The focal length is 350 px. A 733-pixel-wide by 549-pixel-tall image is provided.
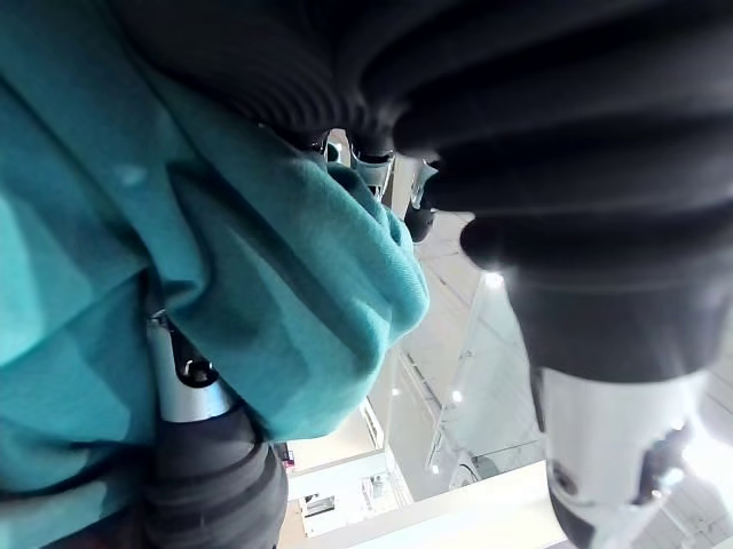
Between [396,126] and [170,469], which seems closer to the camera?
[396,126]

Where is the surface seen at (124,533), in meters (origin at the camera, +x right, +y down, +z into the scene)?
(-0.072, 0.071, 0.098)

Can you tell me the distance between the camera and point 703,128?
0.05m

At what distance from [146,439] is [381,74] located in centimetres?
11.3

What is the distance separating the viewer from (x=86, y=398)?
8.2 centimetres

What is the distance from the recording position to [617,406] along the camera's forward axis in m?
0.07

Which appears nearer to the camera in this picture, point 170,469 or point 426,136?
point 426,136

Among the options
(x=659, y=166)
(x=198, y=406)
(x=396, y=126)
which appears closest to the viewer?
(x=659, y=166)

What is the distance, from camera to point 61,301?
72mm

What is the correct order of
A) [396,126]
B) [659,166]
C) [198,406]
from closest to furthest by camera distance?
[659,166]
[396,126]
[198,406]

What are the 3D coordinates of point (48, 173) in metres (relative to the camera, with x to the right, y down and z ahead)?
(-0.063, -0.022, 0.066)

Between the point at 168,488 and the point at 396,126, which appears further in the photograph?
the point at 168,488

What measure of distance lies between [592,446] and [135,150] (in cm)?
11.0

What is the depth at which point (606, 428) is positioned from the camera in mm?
71

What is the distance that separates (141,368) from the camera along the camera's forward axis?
90 millimetres

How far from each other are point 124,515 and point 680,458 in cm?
14.1

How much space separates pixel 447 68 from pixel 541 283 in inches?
1.60

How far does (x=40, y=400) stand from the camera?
0.08 metres

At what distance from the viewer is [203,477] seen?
93 millimetres

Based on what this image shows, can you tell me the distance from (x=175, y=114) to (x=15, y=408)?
73 mm

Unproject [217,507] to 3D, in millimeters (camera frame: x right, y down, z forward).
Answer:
(-45, 62, 97)

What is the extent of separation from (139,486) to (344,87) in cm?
11.8

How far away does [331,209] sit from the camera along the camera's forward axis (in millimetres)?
78
